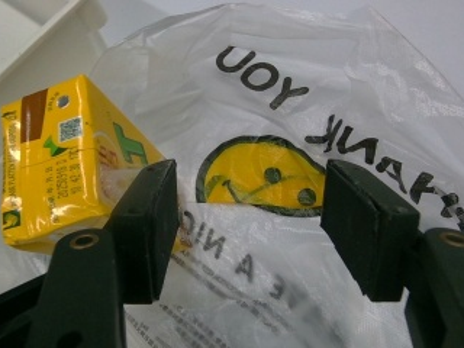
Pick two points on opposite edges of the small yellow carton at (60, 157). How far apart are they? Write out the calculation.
Real size ~ 6.4 cm
Edges: (0, 216), (114, 106)
Size in pixels = sqrt((114 - 0)**2 + (216 - 106)**2) = 158 px
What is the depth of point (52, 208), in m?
0.11
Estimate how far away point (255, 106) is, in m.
0.23
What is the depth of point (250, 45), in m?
0.24
